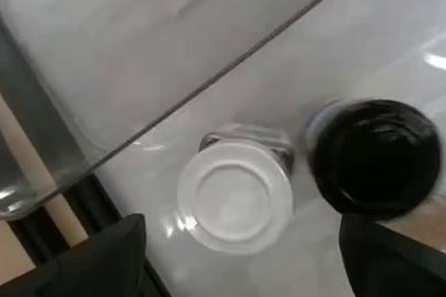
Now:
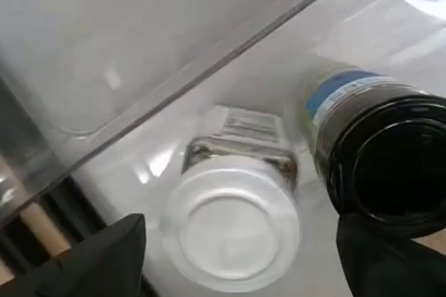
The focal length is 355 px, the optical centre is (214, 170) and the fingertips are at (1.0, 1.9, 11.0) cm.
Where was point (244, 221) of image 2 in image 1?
[244, 188]
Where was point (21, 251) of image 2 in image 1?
[44, 241]
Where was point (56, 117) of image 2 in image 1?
[91, 131]
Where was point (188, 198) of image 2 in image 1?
[198, 169]
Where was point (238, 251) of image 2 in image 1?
[240, 215]
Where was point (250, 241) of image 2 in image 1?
[250, 206]
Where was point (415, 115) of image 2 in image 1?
[384, 113]
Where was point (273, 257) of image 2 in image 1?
[269, 218]
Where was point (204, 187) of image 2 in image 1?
[212, 159]
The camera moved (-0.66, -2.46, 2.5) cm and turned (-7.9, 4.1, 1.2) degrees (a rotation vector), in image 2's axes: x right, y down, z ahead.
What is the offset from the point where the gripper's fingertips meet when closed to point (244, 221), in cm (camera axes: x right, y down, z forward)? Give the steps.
Same point in image 1: (244, 188)
Lens distortion: small
With the camera's turn undone = (244, 188) rotated by (7.9, -4.1, -1.2) degrees = (218, 139)
Disparity in y = 139 - 221 = -82 px
Pixels from centre = 139 - 170 = -31 px
Depth = (focal length × move down - pixels from centre × move ahead) / disparity = (355 × (-2.46) - (-31) × 2.5) / (-82) = (-873.3 - (-77.5)) / (-82) = -795.8 / (-82) = 9.7 cm
Right of the camera = (x - centre x) × depth / focal length = (244 - 214) × 9.7 / 355 = 0.8 cm
Down from the camera = (y - centre y) × depth / focal length = (221 - 170) × 9.7 / 355 = 1.4 cm
Offset = (right, down, depth) - fingertips = (0.8, 1.4, 9.7) - (1.0, 1.9, 11.0) = (-0.2, -0.5, -1.3) cm
Between the fingers? yes
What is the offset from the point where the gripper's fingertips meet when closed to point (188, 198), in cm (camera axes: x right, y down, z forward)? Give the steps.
Same point in image 1: (198, 169)
Lens distortion: small
With the camera's turn undone = (198, 169) rotated by (7.9, -4.1, -1.2) degrees = (172, 120)
Disparity in y = 120 - 198 = -78 px
Pixels from centre = 120 - 170 = -50 px
Depth = (focal length × move down - pixels from centre × move ahead) / disparity = (355 × (-2.46) - (-50) × 2.5) / (-78) = (-873.3 - (-125)) / (-78) = -748.3 / (-78) = 9.6 cm
Right of the camera = (x - centre x) × depth / focal length = (188 - 214) × 9.6 / 355 = -0.7 cm
Down from the camera = (y - centre y) × depth / focal length = (198 - 170) × 9.6 / 355 = 0.8 cm
Offset = (right, down, depth) - fingertips = (-0.7, 0.8, 9.6) - (1.0, 1.9, 11.0) = (-1.7, -1.1, -1.4) cm
Between the fingers? maybe
